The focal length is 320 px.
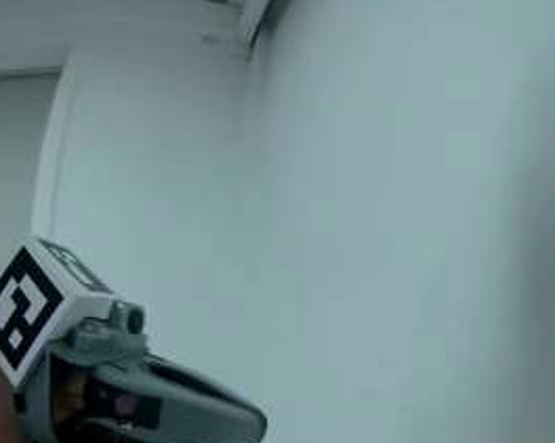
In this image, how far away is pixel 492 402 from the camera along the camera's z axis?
0.308 m

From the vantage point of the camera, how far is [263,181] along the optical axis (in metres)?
1.550

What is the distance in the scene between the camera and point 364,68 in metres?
0.839

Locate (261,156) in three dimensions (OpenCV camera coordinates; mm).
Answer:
(-80, -317, 1661)

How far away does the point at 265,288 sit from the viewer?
1324mm

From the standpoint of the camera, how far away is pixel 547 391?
24.1 centimetres

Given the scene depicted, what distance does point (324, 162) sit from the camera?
37.97 inches

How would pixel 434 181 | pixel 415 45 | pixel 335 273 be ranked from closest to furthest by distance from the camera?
pixel 434 181, pixel 415 45, pixel 335 273

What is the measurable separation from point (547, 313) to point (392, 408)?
1.203 feet

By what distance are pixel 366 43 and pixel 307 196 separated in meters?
0.472

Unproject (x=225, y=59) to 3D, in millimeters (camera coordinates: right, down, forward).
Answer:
(-352, -1030, 2132)

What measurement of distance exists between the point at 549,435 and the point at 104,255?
5.964ft

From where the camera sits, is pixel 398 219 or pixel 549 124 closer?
pixel 549 124

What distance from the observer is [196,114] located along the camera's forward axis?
1.952m

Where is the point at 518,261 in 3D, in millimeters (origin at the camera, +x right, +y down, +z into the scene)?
(302, 32, 332)

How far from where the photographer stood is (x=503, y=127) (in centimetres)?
39.9

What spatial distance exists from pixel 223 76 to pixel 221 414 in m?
2.193

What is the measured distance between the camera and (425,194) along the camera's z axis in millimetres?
535

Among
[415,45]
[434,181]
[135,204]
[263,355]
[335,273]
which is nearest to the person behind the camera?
[434,181]

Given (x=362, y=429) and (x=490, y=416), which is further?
(x=362, y=429)

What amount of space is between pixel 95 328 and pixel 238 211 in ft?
5.395

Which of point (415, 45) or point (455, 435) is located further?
point (415, 45)

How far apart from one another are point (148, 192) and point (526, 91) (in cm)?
169.8
